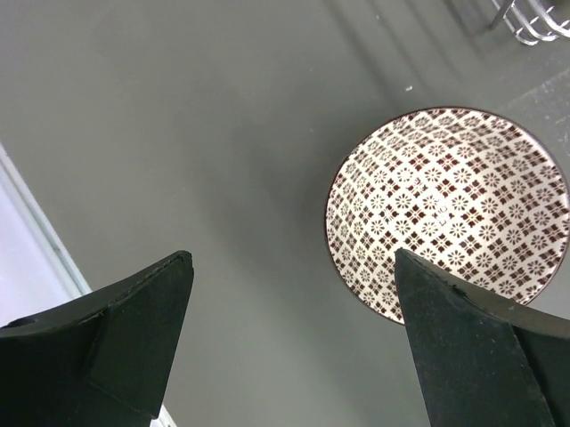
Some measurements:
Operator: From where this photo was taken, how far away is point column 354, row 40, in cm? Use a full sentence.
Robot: Point column 354, row 40 sits 22.5cm from the camera.
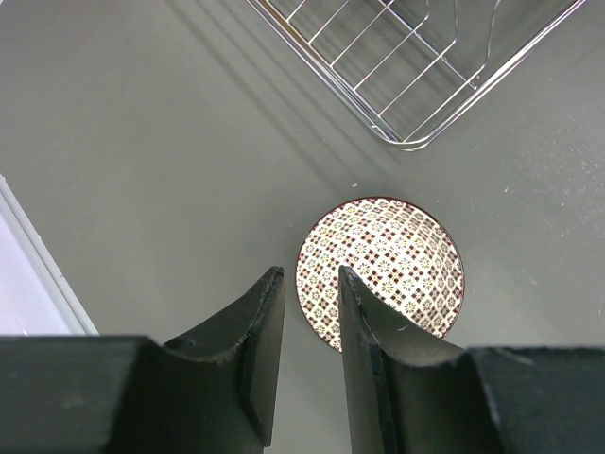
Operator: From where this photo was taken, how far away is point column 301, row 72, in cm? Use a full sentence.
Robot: Point column 301, row 72 sits 33.7cm from the camera.
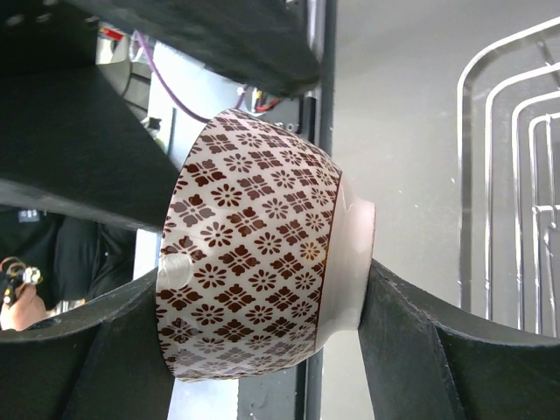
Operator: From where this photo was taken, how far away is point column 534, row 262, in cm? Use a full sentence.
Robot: Point column 534, row 262 sits 25.0cm from the camera.
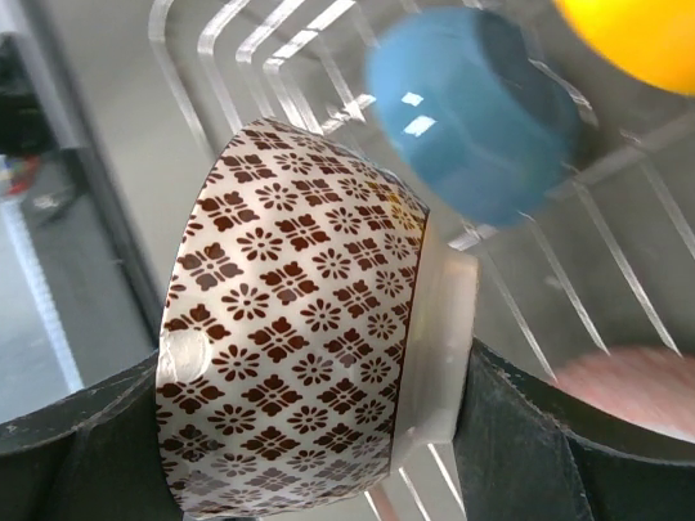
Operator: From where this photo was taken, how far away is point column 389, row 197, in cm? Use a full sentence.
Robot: Point column 389, row 197 sits 12.0cm from the camera.
